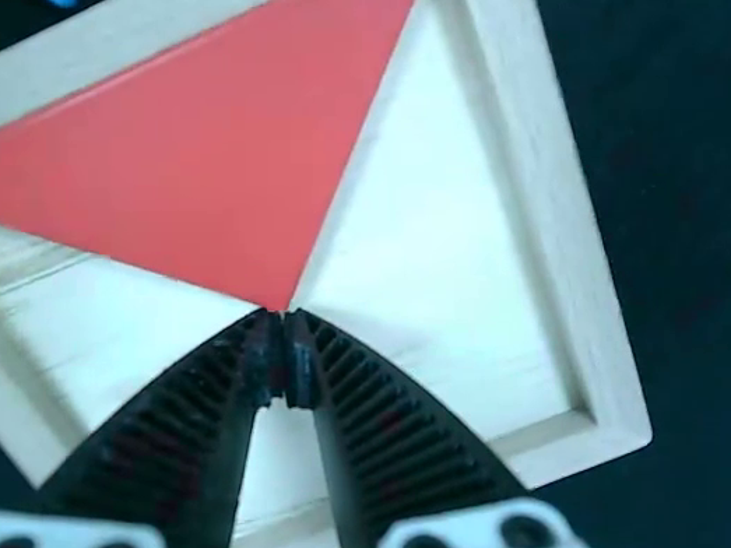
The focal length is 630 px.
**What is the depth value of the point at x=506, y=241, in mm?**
About 132 mm.

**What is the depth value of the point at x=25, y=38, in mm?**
About 103 mm.

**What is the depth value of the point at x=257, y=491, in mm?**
About 145 mm.

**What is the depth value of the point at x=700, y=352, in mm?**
About 153 mm.

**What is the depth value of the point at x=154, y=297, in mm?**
About 123 mm.

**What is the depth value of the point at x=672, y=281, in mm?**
About 144 mm.

